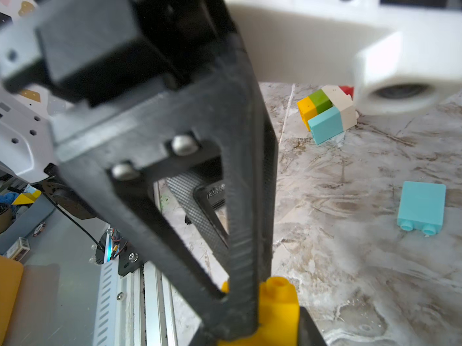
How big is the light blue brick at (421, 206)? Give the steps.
Physical size ≈ 4.2 cm
Endpoints: (419, 229), (424, 182)
Apparent size = √((424 - 419)² + (229 - 182)²) = 47 px
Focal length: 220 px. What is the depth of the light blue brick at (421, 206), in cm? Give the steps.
Distance from the camera = focal length · physical size / apparent size = 220 · 4.2 / 47 = 19.7 cm
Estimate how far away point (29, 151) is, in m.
0.252
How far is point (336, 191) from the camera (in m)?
0.254
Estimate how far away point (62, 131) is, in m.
0.060
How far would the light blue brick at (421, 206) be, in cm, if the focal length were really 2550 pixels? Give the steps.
Distance from the camera = focal length · physical size / apparent size = 2550 · 4.2 / 47 = 227.9 cm
